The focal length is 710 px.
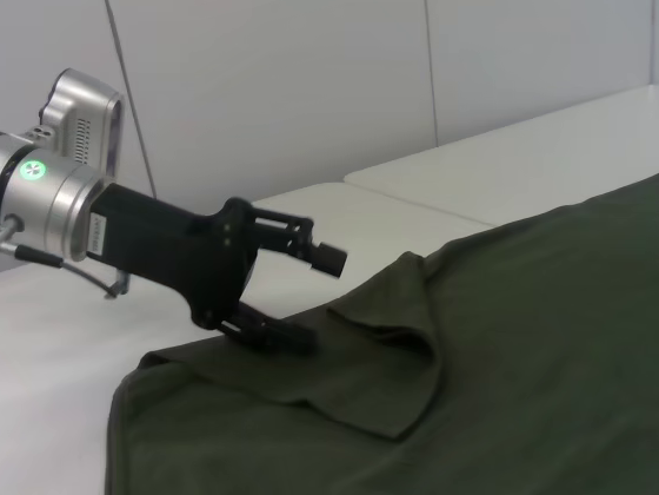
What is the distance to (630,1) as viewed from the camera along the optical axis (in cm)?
105.6

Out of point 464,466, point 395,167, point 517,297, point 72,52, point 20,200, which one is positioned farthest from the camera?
point 395,167

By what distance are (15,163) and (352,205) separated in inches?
15.51

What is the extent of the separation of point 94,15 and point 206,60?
12.3 cm

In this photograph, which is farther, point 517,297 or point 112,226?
point 517,297

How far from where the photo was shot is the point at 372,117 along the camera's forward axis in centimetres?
92.3

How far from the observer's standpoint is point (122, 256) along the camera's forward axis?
1.421 feet

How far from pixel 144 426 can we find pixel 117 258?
0.100 meters

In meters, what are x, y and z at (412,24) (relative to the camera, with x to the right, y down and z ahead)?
(0.106, -0.284, 0.911)

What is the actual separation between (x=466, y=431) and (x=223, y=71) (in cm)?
57.2

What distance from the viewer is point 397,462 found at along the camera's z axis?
0.354 m

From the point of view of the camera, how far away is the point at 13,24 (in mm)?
716

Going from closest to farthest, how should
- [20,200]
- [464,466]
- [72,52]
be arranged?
[464,466], [20,200], [72,52]

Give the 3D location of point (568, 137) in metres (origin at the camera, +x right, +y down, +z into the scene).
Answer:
(0.305, -0.140, 0.905)

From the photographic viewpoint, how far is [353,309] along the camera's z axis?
0.506 meters

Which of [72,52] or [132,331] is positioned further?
[72,52]

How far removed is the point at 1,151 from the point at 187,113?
0.406 metres

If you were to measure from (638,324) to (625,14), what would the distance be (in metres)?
0.770

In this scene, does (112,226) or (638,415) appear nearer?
(638,415)

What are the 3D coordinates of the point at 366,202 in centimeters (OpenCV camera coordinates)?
(4.0, -4.9, 76.1)

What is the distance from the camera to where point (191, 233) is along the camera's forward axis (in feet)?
1.409

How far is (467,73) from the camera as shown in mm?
969

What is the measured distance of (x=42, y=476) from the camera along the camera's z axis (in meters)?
0.386
